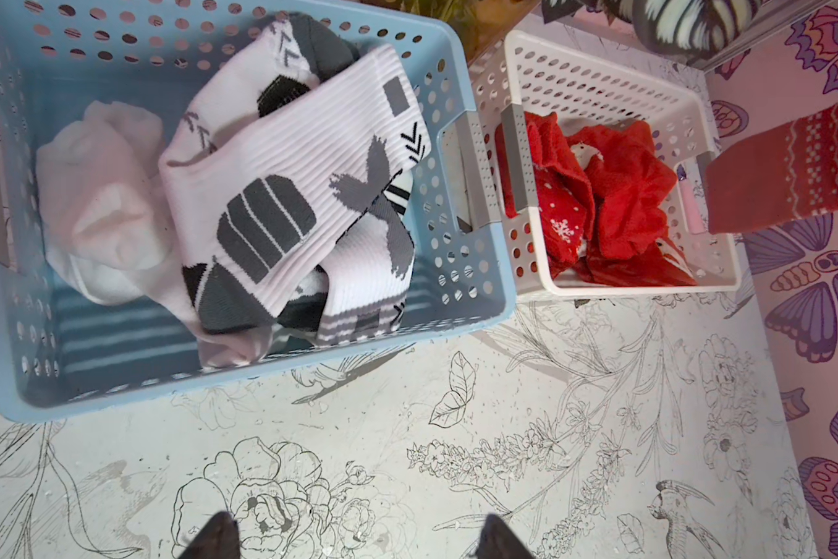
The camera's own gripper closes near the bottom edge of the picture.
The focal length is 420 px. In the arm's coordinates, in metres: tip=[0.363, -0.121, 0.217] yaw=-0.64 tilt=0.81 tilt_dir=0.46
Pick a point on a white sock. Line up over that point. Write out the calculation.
White sock: pixel (262, 220)
Spot straight below the gripper: (227, 452)
Error right in the image ≈ -0.001 m
Error up in the image ≈ 0.122 m
Image right, in the arm's axes = (cos(yaw), sin(yaw)) = (cos(-0.64), sin(-0.64)) = (0.802, -0.597)
Image up, in the arm's axes = (-sin(yaw), cos(yaw)) = (0.597, 0.802)
Move = error right × image right + error up × image up = -0.001 × (0.802, -0.597) + 0.122 × (0.597, 0.802) = (0.072, 0.098) m
New position = tip + move = (0.363, -0.121) + (0.072, 0.098) = (0.435, -0.023) m
Length of the move = √(0.072² + 0.098²) = 0.122 m
Lined up already (within 0.02 m)? 0.122 ≥ 0.02, so no
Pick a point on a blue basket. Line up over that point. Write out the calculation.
Blue basket: pixel (68, 29)
Spot straight below the gripper: (227, 452)
Error right in the image ≈ -0.110 m
Error up in the image ≈ 0.226 m
Image right, in the arm's axes = (cos(yaw), sin(yaw)) = (cos(-0.64), sin(-0.64)) = (0.802, -0.597)
Image up, in the arm's axes = (-sin(yaw), cos(yaw)) = (0.597, 0.802)
Move = error right × image right + error up × image up = -0.110 × (0.802, -0.597) + 0.226 × (0.597, 0.802) = (0.047, 0.247) m
New position = tip + move = (0.363, -0.121) + (0.047, 0.247) = (0.410, 0.126) m
Length of the move = √(0.047² + 0.247²) = 0.251 m
Lined up already (within 0.02 m)? 0.251 ≥ 0.02, so no
